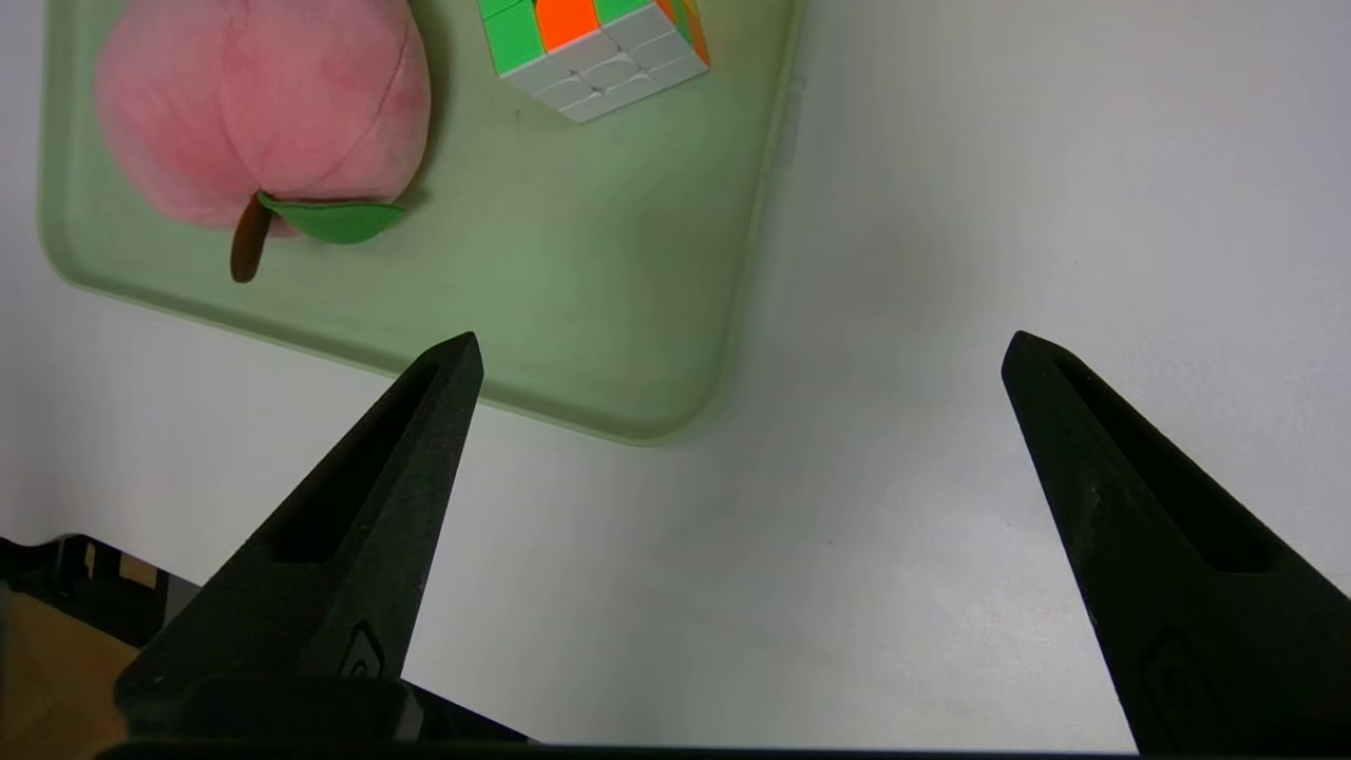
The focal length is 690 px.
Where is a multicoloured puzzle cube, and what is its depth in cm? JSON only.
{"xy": [593, 54], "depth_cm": 21.0}
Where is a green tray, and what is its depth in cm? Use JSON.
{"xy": [570, 246], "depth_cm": 26.8}
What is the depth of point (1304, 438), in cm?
19.9
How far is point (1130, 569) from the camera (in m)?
0.081
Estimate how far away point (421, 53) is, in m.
0.251
